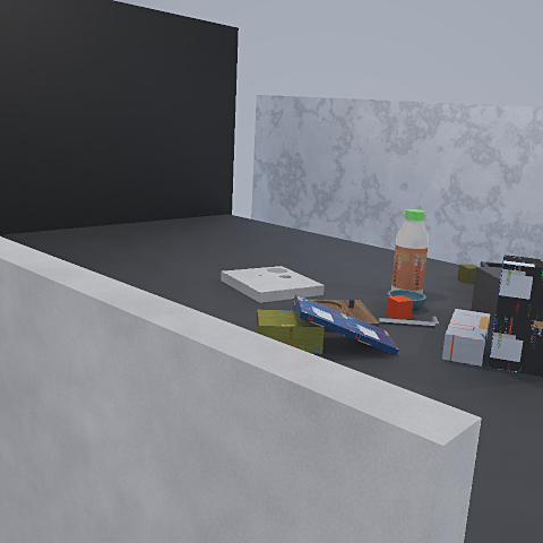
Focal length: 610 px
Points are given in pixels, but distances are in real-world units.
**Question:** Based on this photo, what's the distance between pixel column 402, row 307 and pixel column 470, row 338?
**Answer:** Approx. 6 inches

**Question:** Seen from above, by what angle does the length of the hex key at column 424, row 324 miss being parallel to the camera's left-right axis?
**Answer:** Approx. 7°

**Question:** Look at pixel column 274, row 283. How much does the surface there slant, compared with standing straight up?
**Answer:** Approx. 90°

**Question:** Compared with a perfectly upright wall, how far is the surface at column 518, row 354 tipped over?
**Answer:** Approx. 0°

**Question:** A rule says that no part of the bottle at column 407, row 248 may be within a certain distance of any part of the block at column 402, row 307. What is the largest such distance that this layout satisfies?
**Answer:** Approx. 3 inches

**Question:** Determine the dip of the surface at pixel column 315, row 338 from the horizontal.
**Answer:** Approx. 90°

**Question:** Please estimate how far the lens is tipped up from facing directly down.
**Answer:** Approx. 76°

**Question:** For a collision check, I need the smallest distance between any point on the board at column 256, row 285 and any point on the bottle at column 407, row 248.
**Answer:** Approx. 4 inches

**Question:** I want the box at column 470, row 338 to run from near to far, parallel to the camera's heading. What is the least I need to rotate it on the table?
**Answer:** Approx. 22°

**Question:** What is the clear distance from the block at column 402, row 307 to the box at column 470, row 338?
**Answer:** Approx. 3 inches

